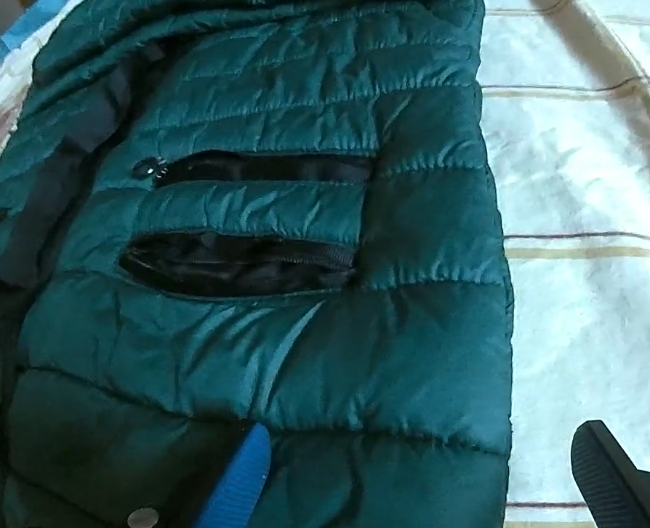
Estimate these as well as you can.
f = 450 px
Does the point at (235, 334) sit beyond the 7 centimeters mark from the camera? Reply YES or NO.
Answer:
YES.
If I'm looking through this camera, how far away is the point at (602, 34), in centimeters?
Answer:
19.3 centimeters.
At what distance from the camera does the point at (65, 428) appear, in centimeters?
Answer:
14.4 centimeters.
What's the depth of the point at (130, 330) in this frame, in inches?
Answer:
6.2 inches.
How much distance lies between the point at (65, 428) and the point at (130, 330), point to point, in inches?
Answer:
1.9 inches.
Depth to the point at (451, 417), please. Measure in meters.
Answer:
0.101 meters.
